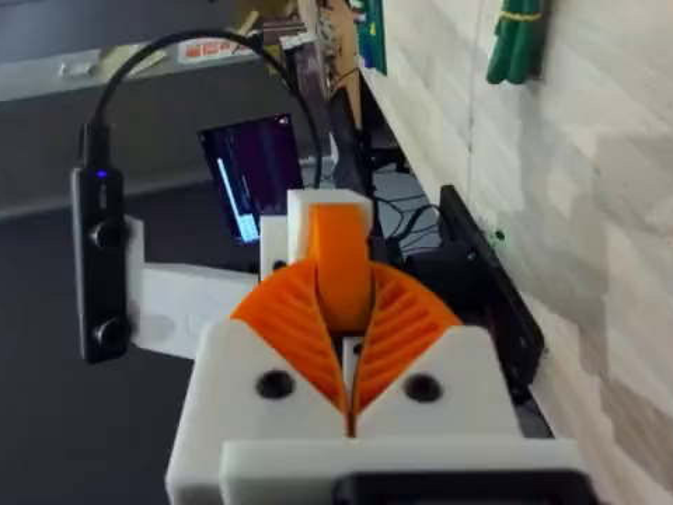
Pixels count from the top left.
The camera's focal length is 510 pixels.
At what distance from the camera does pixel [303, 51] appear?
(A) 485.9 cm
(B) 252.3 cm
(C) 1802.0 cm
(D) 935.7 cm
B
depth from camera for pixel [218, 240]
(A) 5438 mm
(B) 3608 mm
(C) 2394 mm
B
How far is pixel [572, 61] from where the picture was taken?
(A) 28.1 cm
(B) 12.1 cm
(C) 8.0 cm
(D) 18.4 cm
A
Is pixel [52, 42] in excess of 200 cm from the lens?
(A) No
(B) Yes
B
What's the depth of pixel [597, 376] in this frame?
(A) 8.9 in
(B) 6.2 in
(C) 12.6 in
C
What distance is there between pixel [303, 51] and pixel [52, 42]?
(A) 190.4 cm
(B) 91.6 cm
A
